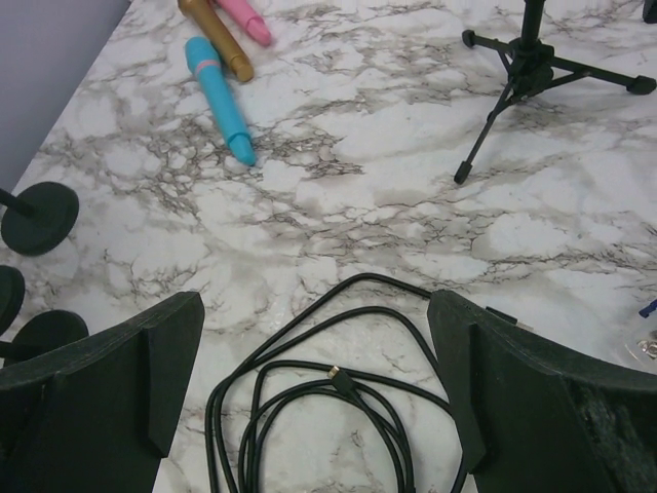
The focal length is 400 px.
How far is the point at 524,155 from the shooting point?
39.1cm

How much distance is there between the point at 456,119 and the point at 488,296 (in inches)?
7.74

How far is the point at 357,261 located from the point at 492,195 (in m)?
0.143

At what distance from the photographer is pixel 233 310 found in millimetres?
419

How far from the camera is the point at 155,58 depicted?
2.106ft

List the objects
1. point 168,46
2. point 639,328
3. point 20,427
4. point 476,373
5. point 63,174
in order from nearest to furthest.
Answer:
point 20,427
point 476,373
point 639,328
point 63,174
point 168,46

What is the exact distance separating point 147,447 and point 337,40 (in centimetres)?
54.2

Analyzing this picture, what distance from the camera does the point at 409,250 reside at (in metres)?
0.388

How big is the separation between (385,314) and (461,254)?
0.294 feet

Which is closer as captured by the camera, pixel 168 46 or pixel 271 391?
pixel 271 391

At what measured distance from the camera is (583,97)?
39.7 centimetres

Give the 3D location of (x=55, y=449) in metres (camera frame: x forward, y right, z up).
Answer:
(0.070, -0.049, -0.035)

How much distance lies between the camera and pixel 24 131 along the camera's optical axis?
65.6 cm

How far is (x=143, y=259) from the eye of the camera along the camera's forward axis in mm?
483

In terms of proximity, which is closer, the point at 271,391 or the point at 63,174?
the point at 271,391

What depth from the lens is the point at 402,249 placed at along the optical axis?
1.280 ft

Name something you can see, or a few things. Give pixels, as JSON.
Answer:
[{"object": "cable", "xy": [339, 380]}]

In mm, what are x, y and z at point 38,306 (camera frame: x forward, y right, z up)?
(505, -371, -73)
